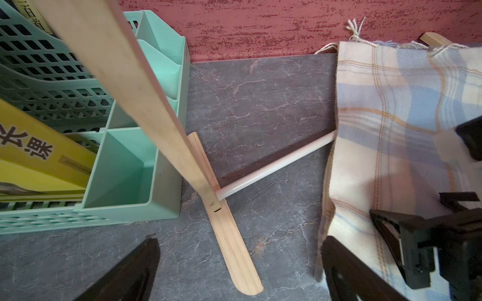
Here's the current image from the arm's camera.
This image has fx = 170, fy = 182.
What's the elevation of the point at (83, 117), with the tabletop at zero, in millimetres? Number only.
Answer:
22
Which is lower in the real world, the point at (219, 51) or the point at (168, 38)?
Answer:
point at (219, 51)
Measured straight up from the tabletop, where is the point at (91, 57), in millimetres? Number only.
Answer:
226
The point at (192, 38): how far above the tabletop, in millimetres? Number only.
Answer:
31
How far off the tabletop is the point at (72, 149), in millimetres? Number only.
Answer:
99
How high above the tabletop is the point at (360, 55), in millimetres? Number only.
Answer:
17
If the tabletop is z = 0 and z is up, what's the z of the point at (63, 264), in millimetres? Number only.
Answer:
0
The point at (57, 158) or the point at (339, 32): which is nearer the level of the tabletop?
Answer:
point at (339, 32)
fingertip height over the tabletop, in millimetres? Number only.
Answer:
144
